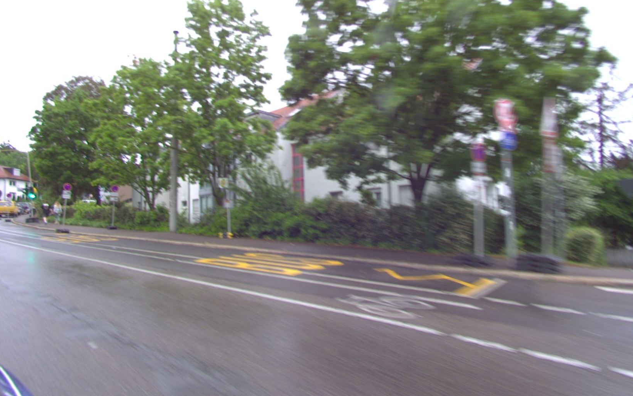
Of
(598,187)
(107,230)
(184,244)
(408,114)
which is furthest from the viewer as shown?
(107,230)

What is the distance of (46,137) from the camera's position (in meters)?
33.8

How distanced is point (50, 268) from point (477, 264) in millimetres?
9880

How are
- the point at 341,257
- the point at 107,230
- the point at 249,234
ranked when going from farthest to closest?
1. the point at 107,230
2. the point at 249,234
3. the point at 341,257

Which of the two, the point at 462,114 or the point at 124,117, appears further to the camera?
the point at 124,117

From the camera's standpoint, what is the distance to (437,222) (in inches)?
428

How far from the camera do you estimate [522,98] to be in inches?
328

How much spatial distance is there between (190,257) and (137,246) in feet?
14.4

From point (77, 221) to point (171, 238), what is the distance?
16.3m

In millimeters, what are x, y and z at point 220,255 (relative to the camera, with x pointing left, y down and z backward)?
(2819, 1656, -11323)

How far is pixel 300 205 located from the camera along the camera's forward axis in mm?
14250

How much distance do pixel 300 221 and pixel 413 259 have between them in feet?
18.1

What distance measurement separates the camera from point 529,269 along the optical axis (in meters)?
7.66

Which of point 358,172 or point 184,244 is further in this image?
point 184,244

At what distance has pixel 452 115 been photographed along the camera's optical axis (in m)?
11.6

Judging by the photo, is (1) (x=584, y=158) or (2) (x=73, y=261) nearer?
(2) (x=73, y=261)

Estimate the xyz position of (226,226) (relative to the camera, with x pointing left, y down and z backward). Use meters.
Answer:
(4.05, 1.23, -17.33)

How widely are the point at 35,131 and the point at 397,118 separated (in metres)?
35.9

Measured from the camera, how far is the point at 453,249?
1074 centimetres

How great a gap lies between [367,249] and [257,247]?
368 cm

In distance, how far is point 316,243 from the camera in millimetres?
13400

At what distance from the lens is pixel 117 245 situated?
15055 mm

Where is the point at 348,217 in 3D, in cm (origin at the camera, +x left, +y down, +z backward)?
(-106, 63, -1280)
